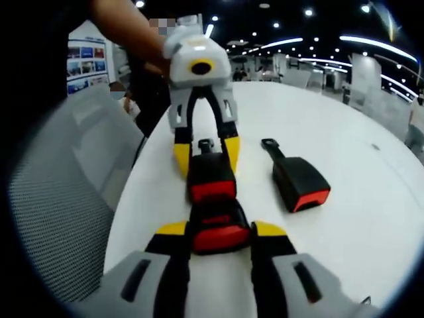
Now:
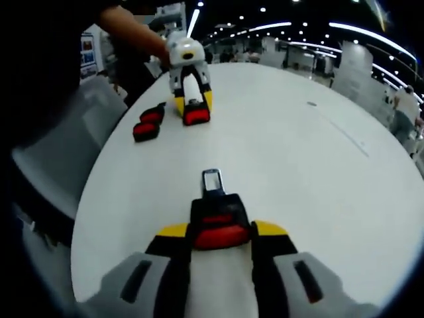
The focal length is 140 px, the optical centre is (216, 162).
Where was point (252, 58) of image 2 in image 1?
[266, 77]
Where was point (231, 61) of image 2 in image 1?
[244, 80]
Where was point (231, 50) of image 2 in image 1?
[243, 68]
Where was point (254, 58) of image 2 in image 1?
[267, 77]
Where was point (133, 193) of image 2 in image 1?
out of view
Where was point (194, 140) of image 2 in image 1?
[319, 249]
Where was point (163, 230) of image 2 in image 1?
on the gripper
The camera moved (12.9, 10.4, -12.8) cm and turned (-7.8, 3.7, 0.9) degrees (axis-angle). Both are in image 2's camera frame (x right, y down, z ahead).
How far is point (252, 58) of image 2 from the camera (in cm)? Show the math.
Match in image 1: (266, 77)
Lens distortion: too large to triangulate
Depth ≈ 388.3 cm
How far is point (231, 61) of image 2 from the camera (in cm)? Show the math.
Match in image 1: (244, 80)
Lens distortion: too large to triangulate
Depth ≈ 440.9 cm
